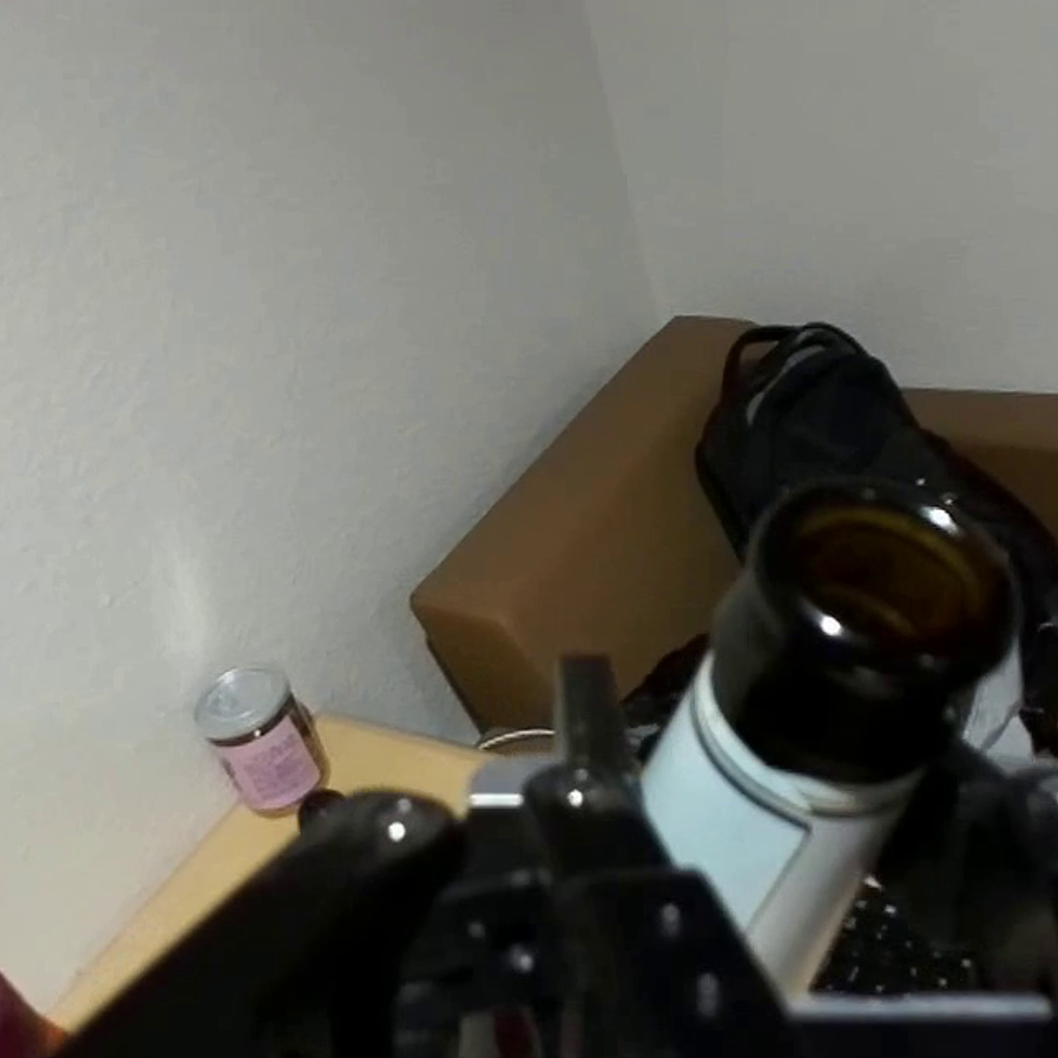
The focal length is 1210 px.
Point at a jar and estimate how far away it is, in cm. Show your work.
Pixel: (255, 720)
Edge pixels: (224, 674), (300, 799)
Apparent size = √((300 − 224)² + (799 − 674)²) = 146 px
True size ≈ 12.8 cm
Distance from the camera = focal length × true size / apparent size = 1210 × 12.8 / 146 = 106.1 cm
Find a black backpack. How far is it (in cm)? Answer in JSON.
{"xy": [811, 418], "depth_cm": 126.4}
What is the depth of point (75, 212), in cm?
91.9
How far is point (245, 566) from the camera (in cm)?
109.8
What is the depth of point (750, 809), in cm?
13.2
